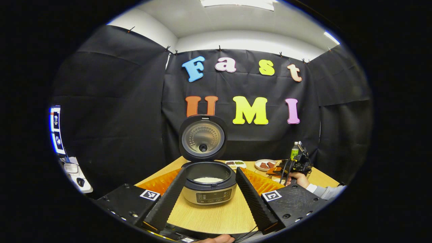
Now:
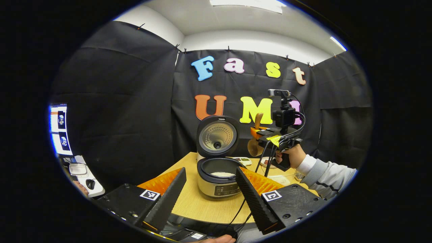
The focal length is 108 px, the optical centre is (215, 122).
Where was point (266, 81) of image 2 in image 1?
[260, 79]
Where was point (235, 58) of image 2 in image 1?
[226, 58]
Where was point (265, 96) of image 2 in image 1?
[259, 95]
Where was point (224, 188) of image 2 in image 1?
[206, 196]
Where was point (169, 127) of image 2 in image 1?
[160, 130]
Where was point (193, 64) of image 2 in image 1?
[183, 65]
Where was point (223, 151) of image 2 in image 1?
[210, 154]
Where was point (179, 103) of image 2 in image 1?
[169, 105]
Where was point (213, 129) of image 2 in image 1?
[197, 129]
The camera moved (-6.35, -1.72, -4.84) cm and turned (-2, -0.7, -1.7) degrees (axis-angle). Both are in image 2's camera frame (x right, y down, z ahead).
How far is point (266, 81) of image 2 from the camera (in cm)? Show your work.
Match in image 1: (260, 79)
Lens distortion: too large to triangulate
Estimated depth ~ 97.1 cm
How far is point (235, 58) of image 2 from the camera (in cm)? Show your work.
Match in image 1: (226, 58)
Lens distortion: too large to triangulate
Estimated depth ~ 101.4 cm
